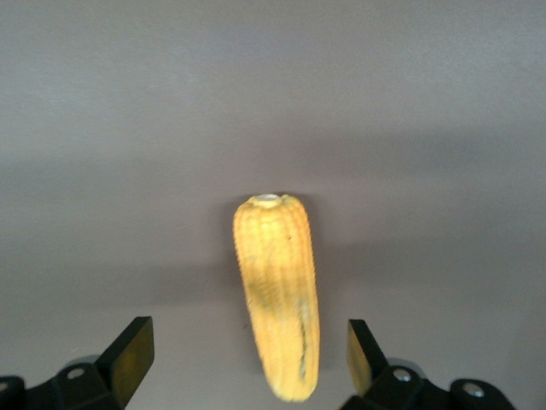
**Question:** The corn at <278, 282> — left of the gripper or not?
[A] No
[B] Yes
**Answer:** [A] No

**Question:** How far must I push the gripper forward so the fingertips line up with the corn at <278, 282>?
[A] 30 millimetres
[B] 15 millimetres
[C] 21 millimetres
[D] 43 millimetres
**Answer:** [D] 43 millimetres

